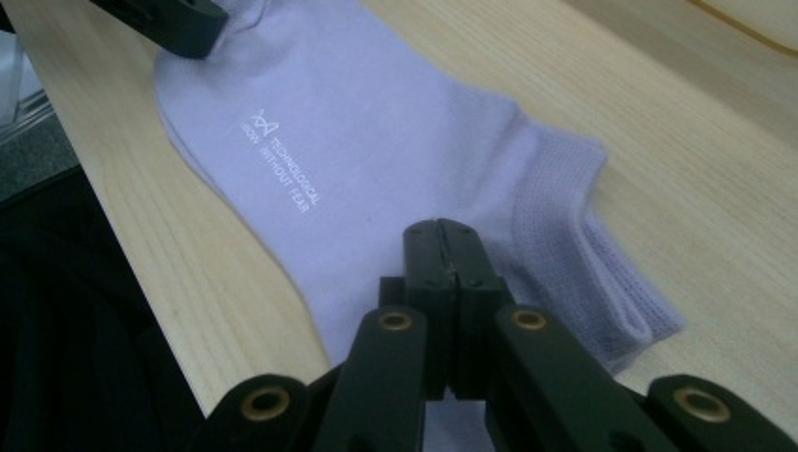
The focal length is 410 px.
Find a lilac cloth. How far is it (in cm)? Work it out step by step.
Location: (347, 145)
Opposite edges: (294, 279), (522, 111)
Size in pixels = √((522 − 294)² + (279 − 111)²) = 283 px
True size ≈ 8.1 cm
Depth = focal length × true size ÷ size in pixels = 410 × 8.1 ÷ 283 = 11.7 cm
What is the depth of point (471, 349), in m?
0.072
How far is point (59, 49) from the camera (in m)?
0.169
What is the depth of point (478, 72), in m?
0.143
